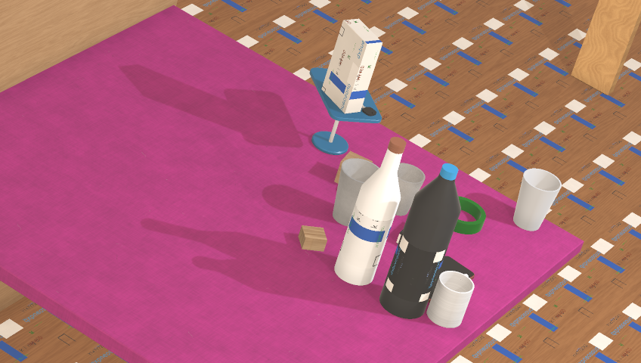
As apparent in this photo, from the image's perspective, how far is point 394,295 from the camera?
455.1cm

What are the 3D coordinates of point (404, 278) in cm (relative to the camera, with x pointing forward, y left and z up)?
(452.5, -15.2, -17.7)

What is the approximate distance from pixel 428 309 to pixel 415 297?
0.209 ft

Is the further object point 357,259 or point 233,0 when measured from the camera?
point 233,0

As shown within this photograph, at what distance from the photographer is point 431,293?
464.2 centimetres

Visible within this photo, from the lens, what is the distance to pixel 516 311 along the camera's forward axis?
5855mm

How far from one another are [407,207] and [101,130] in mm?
615

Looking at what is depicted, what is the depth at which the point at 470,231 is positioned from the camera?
485.8cm

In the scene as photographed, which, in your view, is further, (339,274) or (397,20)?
(397,20)

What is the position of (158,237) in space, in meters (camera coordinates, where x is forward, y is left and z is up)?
(4.572, 0.299, -0.104)

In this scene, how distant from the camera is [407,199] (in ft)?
15.83

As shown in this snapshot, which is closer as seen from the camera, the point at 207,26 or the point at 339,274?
the point at 339,274

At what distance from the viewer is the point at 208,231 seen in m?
4.63

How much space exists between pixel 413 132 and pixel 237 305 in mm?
2010

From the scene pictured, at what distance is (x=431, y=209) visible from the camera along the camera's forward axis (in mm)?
4444

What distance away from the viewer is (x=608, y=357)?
5798mm

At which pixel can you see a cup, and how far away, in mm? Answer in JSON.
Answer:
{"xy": [351, 187], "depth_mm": 4714}

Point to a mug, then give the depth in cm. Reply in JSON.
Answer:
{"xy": [450, 299], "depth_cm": 454.5}

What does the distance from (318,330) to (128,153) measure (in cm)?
57.9
